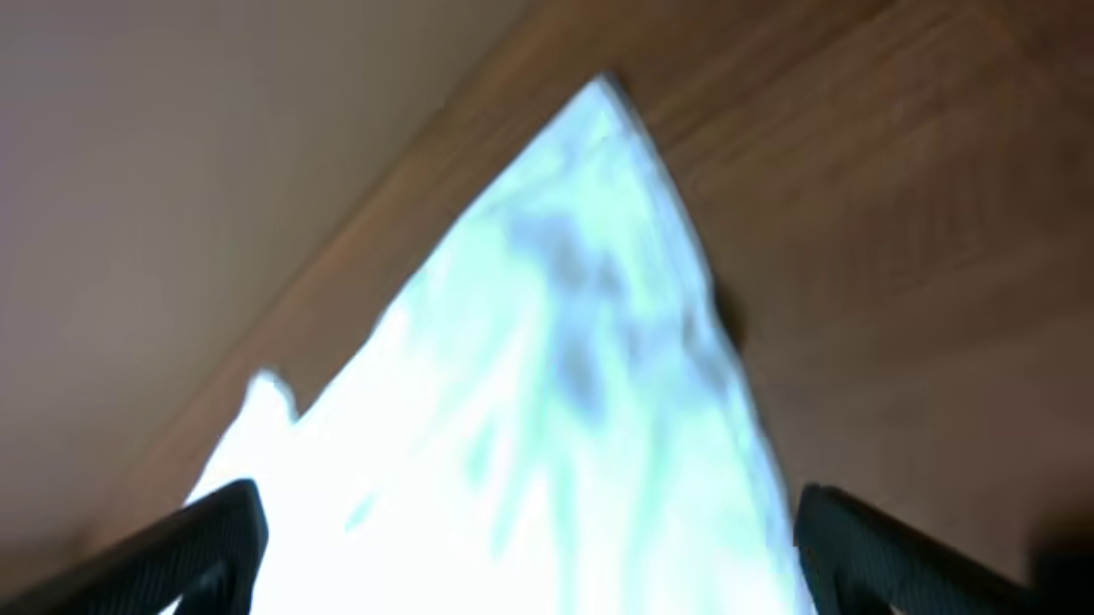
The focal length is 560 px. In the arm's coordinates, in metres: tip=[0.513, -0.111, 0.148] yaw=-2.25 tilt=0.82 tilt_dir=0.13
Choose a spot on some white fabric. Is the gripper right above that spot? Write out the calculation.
White fabric: pixel (522, 470)
Spot straight below the gripper: (786, 427)
Gap right in the picture ≈ -0.137 m
Gap up in the picture ≈ -0.032 m
Picture right, in the arm's axes = (cos(yaw), sin(yaw)) = (cos(-2.25), sin(-2.25)) = (-0.628, -0.778)
Picture up, in the arm's axes = (-sin(yaw), cos(yaw)) = (0.778, -0.628)
Move = gap right · picture right + gap up · picture up = -0.137 · (-0.628, -0.778) + (-0.032) · (0.778, -0.628) = (0.061, 0.127) m
New position = tip + move = (0.513, -0.111) + (0.061, 0.127) = (0.574, 0.016) m
Distance to move = √(0.061² + 0.127²) = 0.141 m
Lined up (within 0.02 m)? 0.141 ≥ 0.02, so no
